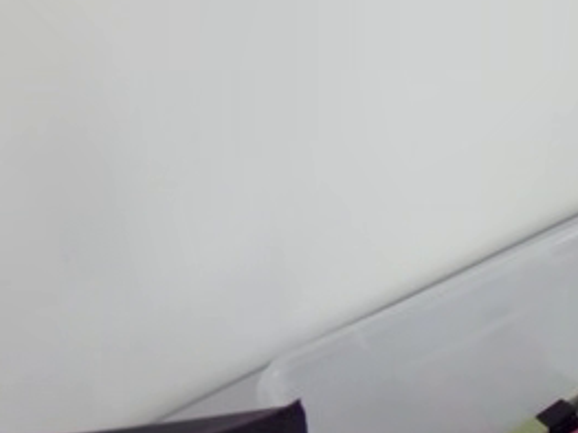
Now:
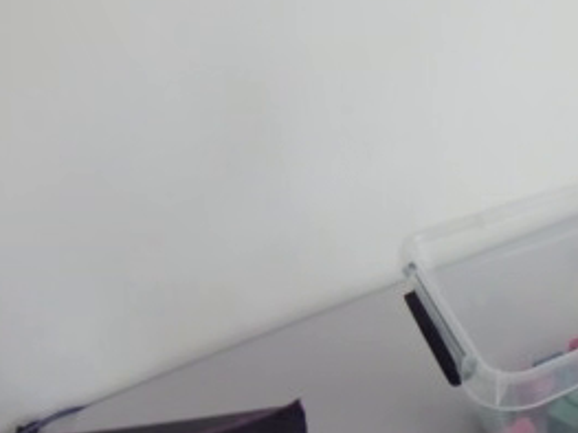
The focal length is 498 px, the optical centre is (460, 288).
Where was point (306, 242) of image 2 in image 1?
[163, 322]
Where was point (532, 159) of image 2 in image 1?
[425, 199]
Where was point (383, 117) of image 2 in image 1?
[242, 164]
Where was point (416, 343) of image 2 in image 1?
out of view
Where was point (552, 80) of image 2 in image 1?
[448, 104]
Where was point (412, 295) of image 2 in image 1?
out of view
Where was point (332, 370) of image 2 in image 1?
out of view
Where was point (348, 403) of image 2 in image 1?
out of view
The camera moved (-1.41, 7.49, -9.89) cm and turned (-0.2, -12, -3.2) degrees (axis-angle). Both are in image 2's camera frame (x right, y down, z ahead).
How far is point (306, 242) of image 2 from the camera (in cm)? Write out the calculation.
In image 1: (163, 322)
Lens distortion: too large to triangulate
Depth by eye ≈ 59.6 cm
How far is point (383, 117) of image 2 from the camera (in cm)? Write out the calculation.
In image 1: (242, 164)
Lens distortion: too large to triangulate
Depth by eye ≈ 56.4 cm
